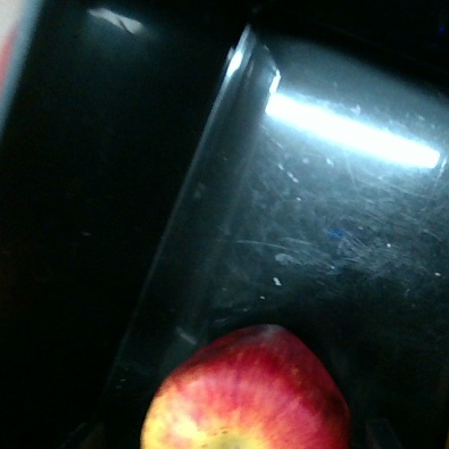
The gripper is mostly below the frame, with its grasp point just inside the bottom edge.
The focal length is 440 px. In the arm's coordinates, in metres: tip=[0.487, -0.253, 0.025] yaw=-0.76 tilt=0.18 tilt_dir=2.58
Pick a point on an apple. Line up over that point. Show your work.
Apple: pixel (246, 432)
Spot straight below the gripper: (238, 430)
Gap right in the image ≈ 0.010 m
Gap up in the image ≈ 0.016 m
Image right, in the arm's axes = (cos(yaw), sin(yaw)) = (cos(-0.76), sin(-0.76)) = (0.725, -0.689)
Image up, in the arm's axes = (-sin(yaw), cos(yaw)) = (0.689, 0.725)
Move = gap right × image right + gap up × image up = 0.010 × (0.725, -0.689) + 0.016 × (0.689, 0.725) = (0.018, 0.005) m
New position = tip + move = (0.487, -0.253) + (0.018, 0.005) = (0.505, -0.248) m
Distance to move = √(0.018² + 0.005²) = 0.019 m
Lined up before the move (within 0.02 m)? 0.019 < 0.02, so yes
